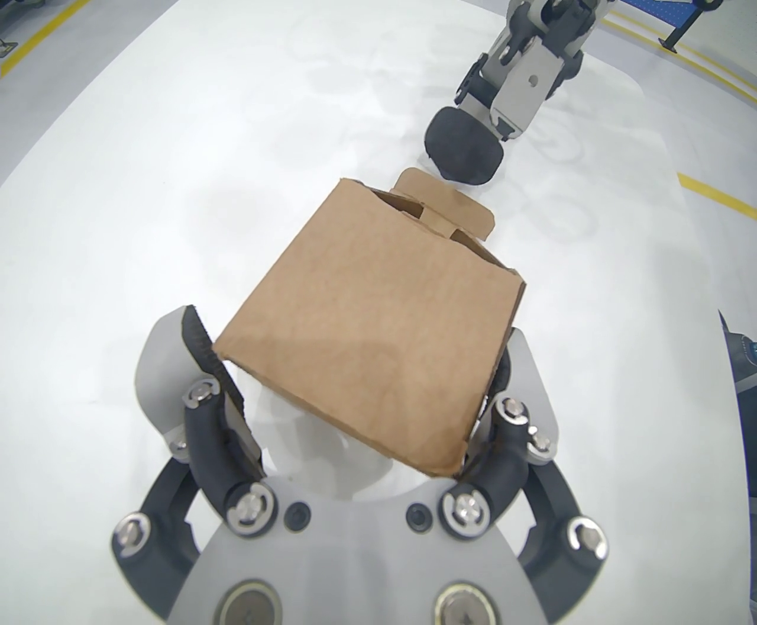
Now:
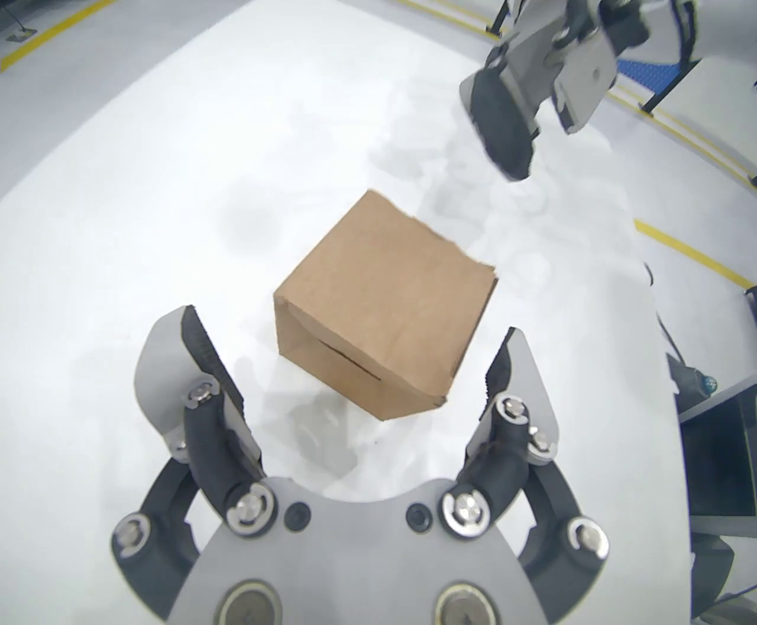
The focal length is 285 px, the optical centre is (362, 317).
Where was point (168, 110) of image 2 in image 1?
[119, 110]
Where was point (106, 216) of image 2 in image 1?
[56, 250]
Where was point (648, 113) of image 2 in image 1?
[670, 49]
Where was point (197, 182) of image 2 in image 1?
[154, 193]
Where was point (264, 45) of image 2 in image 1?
[226, 16]
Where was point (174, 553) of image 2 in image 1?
on the gripper
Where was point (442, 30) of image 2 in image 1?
out of view
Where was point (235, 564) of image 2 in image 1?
on the gripper
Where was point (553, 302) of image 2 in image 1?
[594, 291]
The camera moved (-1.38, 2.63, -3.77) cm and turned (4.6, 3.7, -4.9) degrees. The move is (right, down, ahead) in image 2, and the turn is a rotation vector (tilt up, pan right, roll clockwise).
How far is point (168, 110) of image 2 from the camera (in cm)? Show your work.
In image 1: (119, 110)
Lens distortion: too large to triangulate
Depth ≈ 24.3 cm
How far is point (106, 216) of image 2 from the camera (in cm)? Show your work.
In image 1: (56, 250)
Lens distortion: too large to triangulate
Depth ≈ 18.9 cm
